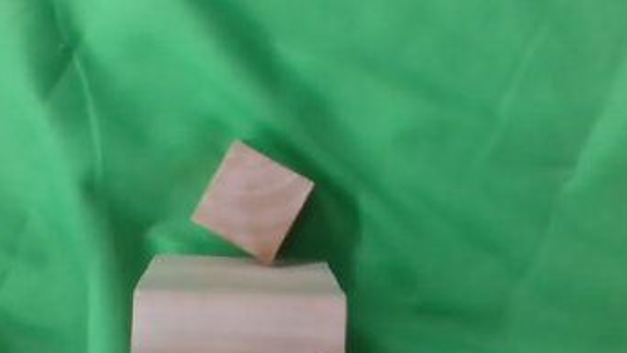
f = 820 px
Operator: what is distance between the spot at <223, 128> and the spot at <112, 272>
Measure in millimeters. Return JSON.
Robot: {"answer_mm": 65}
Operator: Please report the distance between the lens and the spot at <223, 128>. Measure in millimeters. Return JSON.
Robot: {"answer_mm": 296}
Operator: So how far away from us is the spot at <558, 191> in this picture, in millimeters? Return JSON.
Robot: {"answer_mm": 303}
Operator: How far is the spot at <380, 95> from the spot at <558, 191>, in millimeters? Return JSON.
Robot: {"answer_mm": 72}
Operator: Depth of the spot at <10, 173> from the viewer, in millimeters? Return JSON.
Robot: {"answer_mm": 292}
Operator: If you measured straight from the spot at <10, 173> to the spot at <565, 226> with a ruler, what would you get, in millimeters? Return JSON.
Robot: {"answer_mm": 201}
